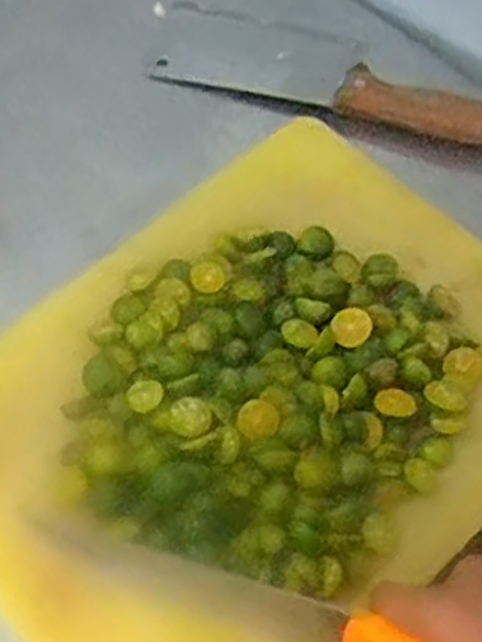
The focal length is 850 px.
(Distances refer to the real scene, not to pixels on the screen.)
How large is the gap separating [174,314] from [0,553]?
18.4 cm

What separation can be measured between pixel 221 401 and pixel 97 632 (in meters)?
0.154

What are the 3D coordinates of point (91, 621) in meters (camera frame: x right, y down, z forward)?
(-0.082, 0.165, 0.448)

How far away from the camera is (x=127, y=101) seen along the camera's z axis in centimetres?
67.9

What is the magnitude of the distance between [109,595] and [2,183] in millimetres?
343

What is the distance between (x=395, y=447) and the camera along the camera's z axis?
50.2 cm

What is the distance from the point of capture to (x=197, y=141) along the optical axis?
2.199 feet

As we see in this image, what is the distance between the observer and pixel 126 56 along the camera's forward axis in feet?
2.295

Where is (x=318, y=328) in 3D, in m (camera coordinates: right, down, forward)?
(0.049, 0.006, 0.547)

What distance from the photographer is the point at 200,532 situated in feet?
1.549

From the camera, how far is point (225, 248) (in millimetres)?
564

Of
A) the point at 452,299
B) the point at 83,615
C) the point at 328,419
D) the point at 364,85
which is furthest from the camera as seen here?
the point at 364,85

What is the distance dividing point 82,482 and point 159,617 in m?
0.091

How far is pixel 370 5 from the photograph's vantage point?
29.49 inches

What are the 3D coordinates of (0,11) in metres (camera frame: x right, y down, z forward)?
(-0.190, -0.242, 0.696)

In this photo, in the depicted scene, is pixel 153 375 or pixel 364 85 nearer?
pixel 153 375

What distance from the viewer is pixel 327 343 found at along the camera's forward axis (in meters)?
0.538

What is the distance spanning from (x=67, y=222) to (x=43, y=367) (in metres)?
0.157

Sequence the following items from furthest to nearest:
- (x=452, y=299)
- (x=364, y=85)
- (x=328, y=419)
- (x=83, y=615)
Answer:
(x=364, y=85), (x=452, y=299), (x=328, y=419), (x=83, y=615)

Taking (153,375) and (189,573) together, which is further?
(153,375)

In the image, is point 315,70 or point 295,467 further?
point 315,70

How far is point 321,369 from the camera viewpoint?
52.6cm

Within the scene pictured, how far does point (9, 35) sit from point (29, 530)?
0.409m
